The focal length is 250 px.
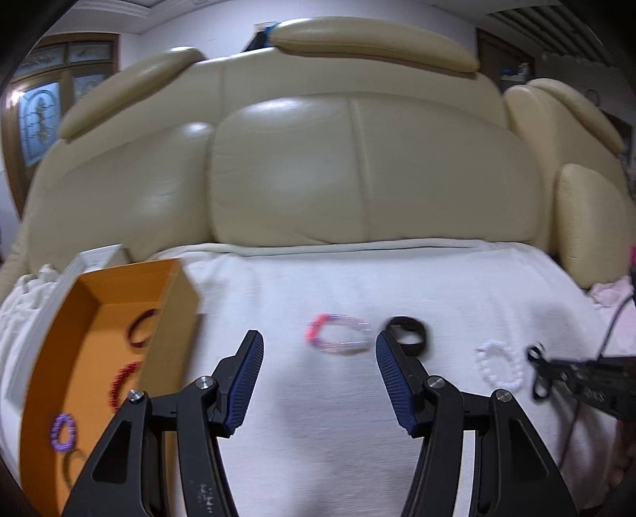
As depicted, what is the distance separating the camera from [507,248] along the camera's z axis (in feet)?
1.105

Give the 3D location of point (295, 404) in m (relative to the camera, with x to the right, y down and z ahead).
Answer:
(-0.017, 0.102, 0.170)

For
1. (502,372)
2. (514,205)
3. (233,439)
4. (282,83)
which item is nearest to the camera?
(233,439)

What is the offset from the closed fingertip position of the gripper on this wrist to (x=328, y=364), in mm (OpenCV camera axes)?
(10, 43, 67)

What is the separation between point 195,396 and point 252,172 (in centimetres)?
33.8

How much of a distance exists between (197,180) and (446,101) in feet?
1.762

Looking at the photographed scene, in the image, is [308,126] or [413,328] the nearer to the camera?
[413,328]

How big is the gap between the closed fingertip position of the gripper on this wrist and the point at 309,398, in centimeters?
7.7

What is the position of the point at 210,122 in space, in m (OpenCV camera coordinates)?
(-0.224, -0.313, 0.400)

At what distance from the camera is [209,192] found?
367 mm

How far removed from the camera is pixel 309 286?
0.282 m

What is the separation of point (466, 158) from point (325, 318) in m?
0.347

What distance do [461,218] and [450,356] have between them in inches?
9.50

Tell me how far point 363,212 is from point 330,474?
11.91 inches

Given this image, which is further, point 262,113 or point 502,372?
point 262,113

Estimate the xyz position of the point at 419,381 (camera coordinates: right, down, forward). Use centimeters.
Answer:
(3.6, 3.8, 7.5)

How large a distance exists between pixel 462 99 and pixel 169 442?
0.751m

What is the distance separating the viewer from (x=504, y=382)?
0.162m

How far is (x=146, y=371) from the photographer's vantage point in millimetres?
134

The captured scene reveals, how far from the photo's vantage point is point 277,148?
329 millimetres

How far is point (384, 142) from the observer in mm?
312

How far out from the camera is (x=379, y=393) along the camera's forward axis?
0.568 feet

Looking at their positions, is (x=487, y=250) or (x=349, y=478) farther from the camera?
(x=487, y=250)

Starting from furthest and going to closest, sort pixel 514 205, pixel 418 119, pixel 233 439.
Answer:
pixel 514 205 > pixel 418 119 > pixel 233 439

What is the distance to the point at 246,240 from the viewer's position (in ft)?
1.163

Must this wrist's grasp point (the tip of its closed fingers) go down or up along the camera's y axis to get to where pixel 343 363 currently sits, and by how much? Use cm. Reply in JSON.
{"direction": "down", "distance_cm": 4.2}

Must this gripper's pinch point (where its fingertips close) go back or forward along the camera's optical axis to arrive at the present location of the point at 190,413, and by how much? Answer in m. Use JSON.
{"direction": "back", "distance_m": 0.072}
